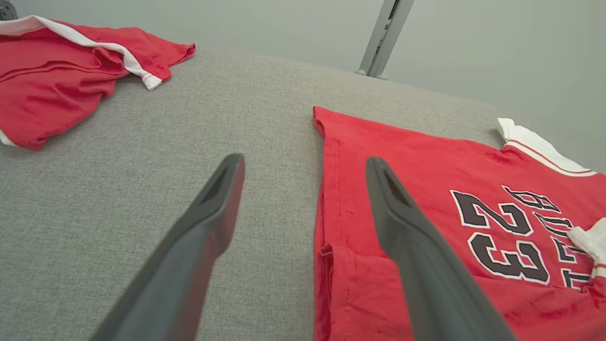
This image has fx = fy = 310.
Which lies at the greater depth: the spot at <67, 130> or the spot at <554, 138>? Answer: the spot at <554, 138>
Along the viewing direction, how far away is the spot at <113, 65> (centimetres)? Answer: 31.1 cm
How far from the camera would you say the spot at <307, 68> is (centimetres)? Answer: 49.4 cm
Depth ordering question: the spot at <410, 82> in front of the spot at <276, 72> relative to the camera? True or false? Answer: false
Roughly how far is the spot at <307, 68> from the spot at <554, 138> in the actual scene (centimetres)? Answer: 45.6 cm
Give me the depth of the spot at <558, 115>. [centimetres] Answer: 104.3 cm
